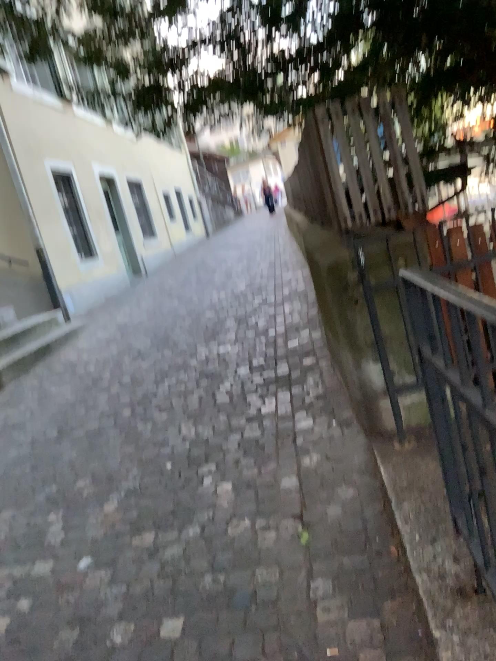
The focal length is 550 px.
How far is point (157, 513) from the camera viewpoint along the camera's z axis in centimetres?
252

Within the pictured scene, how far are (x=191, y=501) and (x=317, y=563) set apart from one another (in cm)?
80

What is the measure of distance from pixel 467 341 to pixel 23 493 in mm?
2623

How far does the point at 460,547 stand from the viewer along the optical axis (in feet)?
5.01

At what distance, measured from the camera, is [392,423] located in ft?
8.40

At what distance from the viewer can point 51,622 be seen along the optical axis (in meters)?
2.03

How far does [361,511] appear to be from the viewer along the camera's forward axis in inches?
86.3

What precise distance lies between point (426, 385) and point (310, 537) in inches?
39.1

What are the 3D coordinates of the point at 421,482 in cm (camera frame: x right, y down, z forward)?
(69, 63, 218)

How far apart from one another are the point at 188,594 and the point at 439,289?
145cm

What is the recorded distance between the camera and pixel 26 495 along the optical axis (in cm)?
293

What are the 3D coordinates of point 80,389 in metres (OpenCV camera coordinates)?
(-1.27, 0.51, 4.19)

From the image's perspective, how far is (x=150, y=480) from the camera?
2854 millimetres

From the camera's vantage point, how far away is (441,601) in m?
1.50

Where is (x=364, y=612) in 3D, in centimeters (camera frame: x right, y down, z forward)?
(38, 93, 177)

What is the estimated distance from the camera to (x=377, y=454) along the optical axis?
8.30ft
